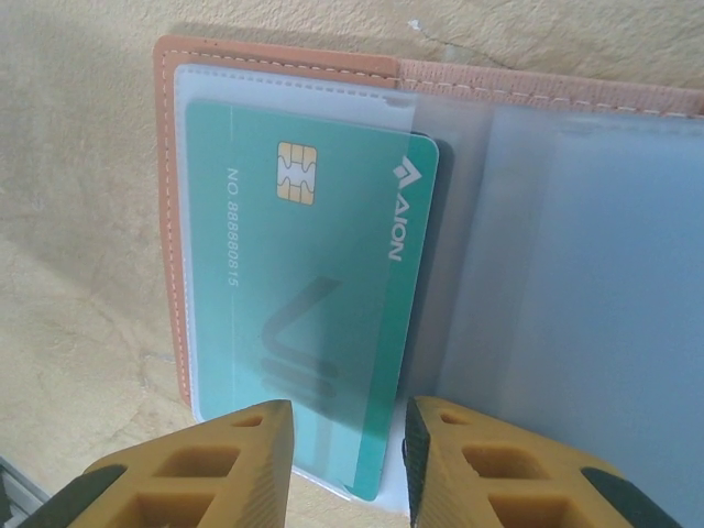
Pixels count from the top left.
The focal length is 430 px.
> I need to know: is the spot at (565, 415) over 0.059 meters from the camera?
yes
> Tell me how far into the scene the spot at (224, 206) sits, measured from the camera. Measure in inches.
3.8 inches
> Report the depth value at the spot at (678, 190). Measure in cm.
6.2 centimeters
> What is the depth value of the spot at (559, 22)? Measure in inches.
2.6 inches
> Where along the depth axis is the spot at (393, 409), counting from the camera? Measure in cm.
9.6 centimeters
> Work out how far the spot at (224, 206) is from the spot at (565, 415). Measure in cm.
8.1 centimeters
